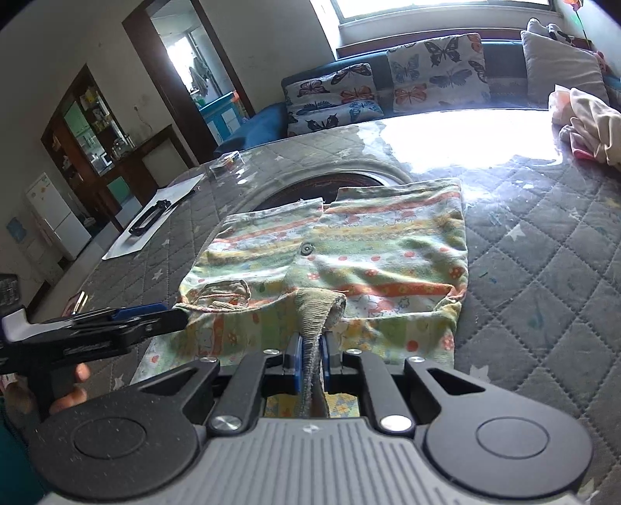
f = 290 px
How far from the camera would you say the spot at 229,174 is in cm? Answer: 61.5 centimeters or so.
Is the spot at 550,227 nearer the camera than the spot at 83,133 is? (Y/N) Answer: Y
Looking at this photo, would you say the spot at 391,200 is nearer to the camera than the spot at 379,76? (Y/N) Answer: Y
